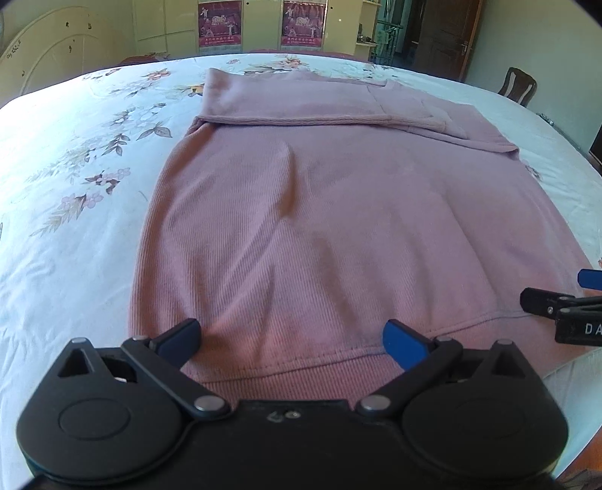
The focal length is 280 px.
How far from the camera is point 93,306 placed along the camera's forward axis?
0.469ft

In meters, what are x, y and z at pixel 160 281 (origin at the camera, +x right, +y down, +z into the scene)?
(-0.087, 0.022, 0.159)

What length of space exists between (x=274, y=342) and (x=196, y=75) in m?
0.529

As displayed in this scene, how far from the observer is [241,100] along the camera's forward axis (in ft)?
1.118

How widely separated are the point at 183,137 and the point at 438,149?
0.309 meters

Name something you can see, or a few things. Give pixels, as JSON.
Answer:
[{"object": "cream wardrobe", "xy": [157, 25]}]

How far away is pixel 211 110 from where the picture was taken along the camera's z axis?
0.306 metres

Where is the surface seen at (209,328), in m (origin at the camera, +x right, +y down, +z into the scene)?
(-0.050, 0.045, 0.143)

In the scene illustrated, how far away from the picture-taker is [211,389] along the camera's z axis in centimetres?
12.0

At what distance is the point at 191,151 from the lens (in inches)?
10.07

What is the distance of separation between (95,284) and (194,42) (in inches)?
106.66

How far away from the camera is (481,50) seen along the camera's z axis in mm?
1990

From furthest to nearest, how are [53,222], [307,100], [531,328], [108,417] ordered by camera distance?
[307,100]
[53,222]
[531,328]
[108,417]

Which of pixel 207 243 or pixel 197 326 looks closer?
pixel 197 326

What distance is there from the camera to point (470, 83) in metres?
2.335

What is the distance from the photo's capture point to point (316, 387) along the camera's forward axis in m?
0.127

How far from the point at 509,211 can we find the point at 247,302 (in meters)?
0.287

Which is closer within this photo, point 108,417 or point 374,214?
point 108,417
